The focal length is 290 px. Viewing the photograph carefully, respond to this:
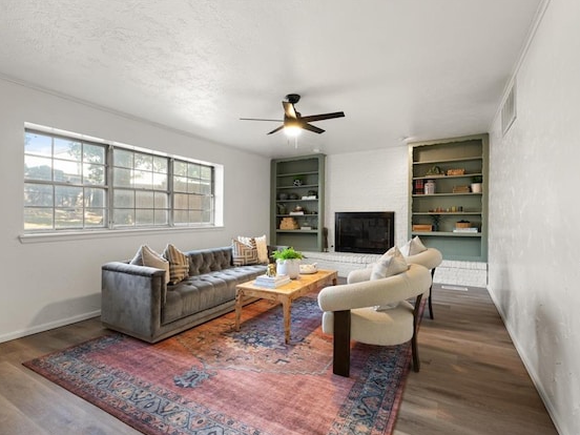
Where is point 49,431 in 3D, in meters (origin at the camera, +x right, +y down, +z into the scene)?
(-1.35, 1.20, 1.63)

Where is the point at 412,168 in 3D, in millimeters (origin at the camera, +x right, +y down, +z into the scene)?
(2340, -930, 5472)

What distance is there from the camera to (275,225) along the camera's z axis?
272 inches

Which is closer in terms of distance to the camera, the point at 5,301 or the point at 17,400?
the point at 17,400

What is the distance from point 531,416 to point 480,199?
4164 mm

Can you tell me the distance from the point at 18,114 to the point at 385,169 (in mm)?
5479

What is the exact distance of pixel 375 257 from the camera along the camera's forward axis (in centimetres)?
567

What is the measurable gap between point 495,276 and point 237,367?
3675 mm

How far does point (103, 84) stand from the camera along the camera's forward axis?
3000 mm

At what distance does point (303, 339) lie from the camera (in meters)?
2.82

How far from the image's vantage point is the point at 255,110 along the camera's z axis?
3710mm

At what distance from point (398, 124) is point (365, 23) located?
252cm

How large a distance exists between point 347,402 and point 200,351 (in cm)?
138

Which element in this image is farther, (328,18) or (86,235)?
(86,235)

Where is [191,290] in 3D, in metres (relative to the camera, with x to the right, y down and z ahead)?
(-1.04, 0.78, 3.08)

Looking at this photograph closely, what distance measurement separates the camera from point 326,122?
4.27 m

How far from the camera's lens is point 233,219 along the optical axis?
5.80 m

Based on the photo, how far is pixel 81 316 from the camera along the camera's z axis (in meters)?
3.41

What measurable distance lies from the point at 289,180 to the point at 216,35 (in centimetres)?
490

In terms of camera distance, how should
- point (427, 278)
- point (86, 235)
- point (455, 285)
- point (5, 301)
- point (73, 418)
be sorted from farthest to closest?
point (455, 285) → point (86, 235) → point (5, 301) → point (427, 278) → point (73, 418)

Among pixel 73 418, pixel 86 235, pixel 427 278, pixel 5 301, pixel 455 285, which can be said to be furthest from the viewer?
pixel 455 285

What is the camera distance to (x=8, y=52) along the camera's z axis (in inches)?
95.4

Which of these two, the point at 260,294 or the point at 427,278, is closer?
the point at 427,278
